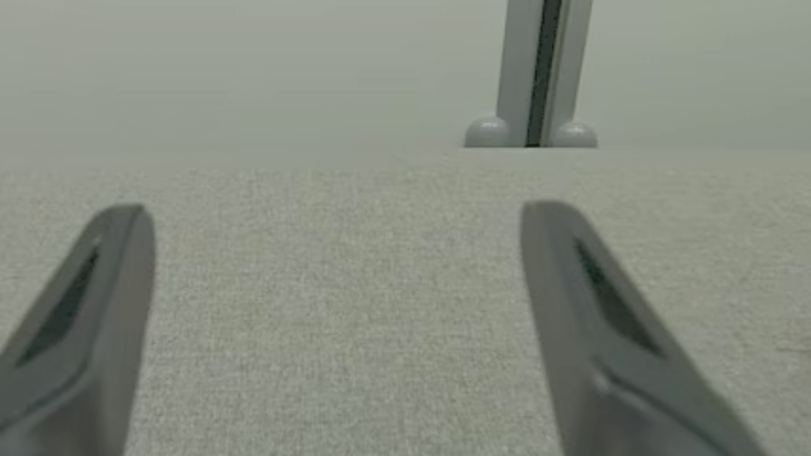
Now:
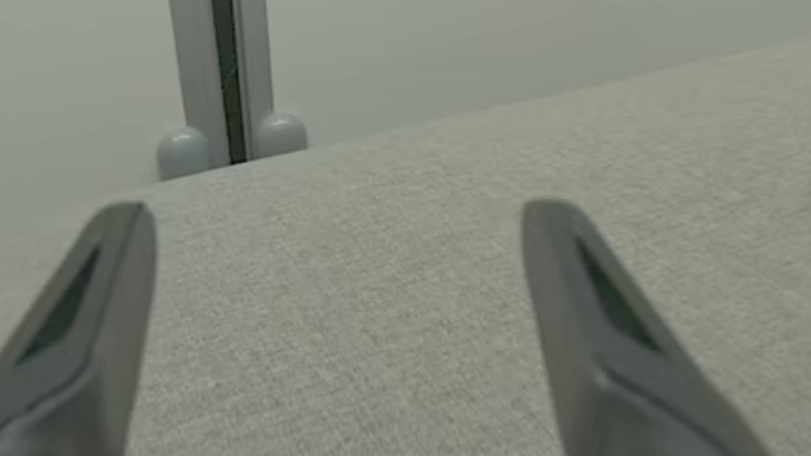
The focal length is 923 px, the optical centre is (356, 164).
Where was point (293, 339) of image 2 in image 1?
hidden
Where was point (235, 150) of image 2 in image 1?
[530, 142]
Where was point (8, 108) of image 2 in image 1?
[359, 71]
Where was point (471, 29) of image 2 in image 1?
[768, 85]
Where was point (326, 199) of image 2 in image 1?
[618, 184]
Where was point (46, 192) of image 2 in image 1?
[370, 144]
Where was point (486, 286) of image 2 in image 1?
[730, 267]
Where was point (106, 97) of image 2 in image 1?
[436, 78]
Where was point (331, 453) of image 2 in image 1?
hidden
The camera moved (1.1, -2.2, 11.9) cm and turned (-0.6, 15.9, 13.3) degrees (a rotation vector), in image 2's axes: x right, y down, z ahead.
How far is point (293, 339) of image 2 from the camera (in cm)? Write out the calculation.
Match in image 1: hidden, so can't triangulate
Depth by eye: about 25.6 cm
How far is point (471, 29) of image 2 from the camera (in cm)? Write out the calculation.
Match in image 1: (768, 85)
Lens distortion: small
Without the rotation = (768, 85) rotated by (0.6, -15.9, -13.3) degrees = (463, 24)
Disparity in x = 463 - 471 = -8 px, too small to triangulate
Depth by eye: about 73.2 cm
